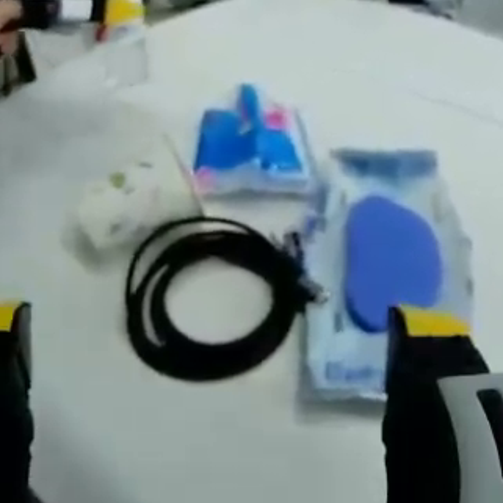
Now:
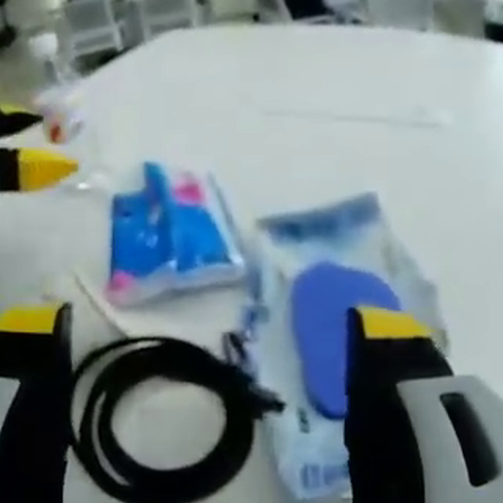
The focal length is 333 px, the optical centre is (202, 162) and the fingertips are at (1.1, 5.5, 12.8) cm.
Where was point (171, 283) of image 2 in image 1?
[247, 184]
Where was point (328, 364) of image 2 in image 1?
[369, 278]
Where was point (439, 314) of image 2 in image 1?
[470, 263]
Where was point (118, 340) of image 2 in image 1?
[194, 216]
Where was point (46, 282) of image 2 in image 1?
[132, 162]
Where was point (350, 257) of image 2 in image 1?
[404, 198]
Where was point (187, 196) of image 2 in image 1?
[272, 121]
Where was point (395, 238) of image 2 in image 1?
[445, 192]
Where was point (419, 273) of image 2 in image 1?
[459, 226]
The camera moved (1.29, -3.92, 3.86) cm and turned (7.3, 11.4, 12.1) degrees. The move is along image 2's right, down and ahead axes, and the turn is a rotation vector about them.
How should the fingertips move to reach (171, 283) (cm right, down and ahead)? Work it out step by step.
Same point in image 1: (247, 184)
Lens distortion: too large to triangulate
Depth ≈ 21.7 cm
Right of the camera ≈ -2.2 cm
Down from the camera ≈ 8.3 cm
From the fingertips = (right, down, depth) - fingertips = (-2.2, 8.3, 21.7) - (1.1, 5.5, 12.8) = (-3.3, 2.8, 8.9) cm
Between the fingers? no
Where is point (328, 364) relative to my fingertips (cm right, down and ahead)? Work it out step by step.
Same point in image 1: (369, 278)
Lens distortion: too large to triangulate
Depth ≈ 15.7 cm
Right of the camera ≈ 7.3 cm
Down from the camera ≈ 11.7 cm
From the fingertips = (right, down, depth) - fingertips = (7.3, 11.7, 15.7) - (1.1, 5.5, 12.8) = (6.2, 6.2, 2.9) cm
Between the fingers? no
